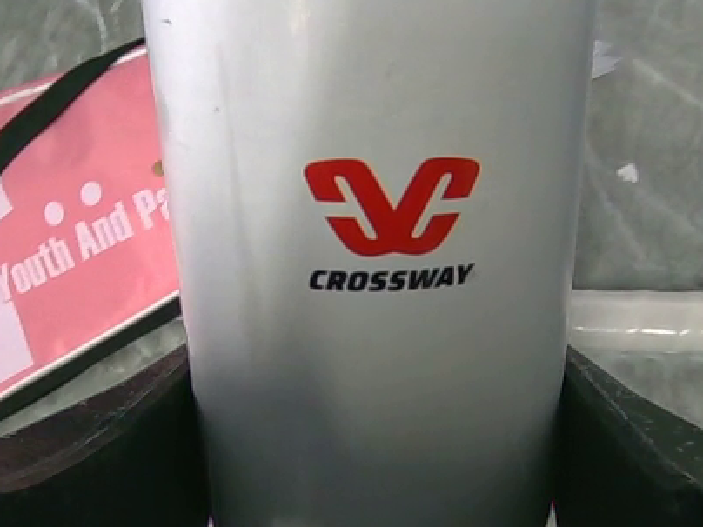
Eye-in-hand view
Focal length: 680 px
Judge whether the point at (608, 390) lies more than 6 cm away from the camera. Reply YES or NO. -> YES
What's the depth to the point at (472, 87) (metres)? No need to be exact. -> It's about 0.08 m away.
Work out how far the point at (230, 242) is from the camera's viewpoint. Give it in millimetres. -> Close to 89 mm.
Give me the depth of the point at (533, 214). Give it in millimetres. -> The depth is 88 mm.
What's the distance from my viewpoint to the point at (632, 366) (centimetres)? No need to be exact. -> It's 29 cm away.
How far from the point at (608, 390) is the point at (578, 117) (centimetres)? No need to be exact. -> Roughly 5 cm.
